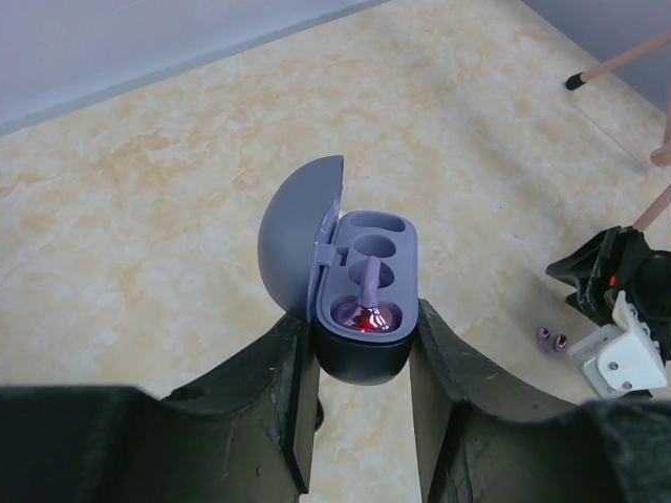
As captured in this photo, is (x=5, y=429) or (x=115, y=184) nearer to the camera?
(x=5, y=429)

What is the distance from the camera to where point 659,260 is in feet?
1.106

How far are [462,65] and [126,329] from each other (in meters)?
0.545

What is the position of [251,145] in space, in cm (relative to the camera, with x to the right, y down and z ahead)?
(-9.4, -11.9, 51.6)

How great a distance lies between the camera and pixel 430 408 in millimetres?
103

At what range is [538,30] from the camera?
704 millimetres

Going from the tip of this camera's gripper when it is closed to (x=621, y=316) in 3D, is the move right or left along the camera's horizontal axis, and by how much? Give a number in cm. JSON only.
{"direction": "right", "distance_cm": 20.0}

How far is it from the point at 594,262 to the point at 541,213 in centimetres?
13.9

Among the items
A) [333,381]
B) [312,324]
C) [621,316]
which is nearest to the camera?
[312,324]

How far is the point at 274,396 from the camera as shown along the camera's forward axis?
7.8 cm

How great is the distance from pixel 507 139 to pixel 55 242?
52.0cm

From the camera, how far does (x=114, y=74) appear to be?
54.1cm

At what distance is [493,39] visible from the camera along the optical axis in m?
0.677

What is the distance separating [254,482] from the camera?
0.066 m

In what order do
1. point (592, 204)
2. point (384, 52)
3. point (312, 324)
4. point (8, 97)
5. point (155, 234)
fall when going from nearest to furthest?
point (312, 324) < point (155, 234) < point (8, 97) < point (592, 204) < point (384, 52)

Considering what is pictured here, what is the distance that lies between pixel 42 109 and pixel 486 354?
21.30 inches

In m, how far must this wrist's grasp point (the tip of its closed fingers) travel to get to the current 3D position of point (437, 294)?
0.318

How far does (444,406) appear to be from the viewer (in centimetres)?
8.6

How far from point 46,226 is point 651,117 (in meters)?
0.783

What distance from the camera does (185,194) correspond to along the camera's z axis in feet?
1.554

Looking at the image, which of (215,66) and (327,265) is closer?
(327,265)

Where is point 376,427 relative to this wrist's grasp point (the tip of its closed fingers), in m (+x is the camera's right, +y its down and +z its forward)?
(0.027, 0.131, 0.235)

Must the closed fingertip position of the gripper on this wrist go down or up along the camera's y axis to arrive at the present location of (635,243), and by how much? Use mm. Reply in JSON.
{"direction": "up", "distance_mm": 26}

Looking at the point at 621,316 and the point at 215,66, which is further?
the point at 215,66

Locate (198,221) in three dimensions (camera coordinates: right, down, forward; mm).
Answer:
(-136, -30, 460)

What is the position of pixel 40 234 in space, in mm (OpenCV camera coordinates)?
(-273, -16, 433)

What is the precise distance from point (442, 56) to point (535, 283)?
36.1 centimetres
